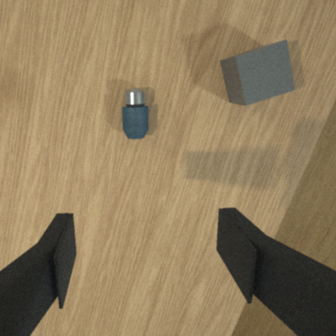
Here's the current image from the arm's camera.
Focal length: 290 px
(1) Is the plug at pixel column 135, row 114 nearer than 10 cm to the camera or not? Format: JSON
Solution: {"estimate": false}
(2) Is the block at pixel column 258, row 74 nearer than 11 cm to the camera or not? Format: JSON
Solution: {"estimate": false}
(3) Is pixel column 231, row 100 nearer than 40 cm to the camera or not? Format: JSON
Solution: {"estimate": true}
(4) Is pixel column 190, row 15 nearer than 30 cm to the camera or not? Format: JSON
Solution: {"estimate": true}
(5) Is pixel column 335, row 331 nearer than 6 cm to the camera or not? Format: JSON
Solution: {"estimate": false}
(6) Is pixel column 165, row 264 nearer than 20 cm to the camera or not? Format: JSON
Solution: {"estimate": false}
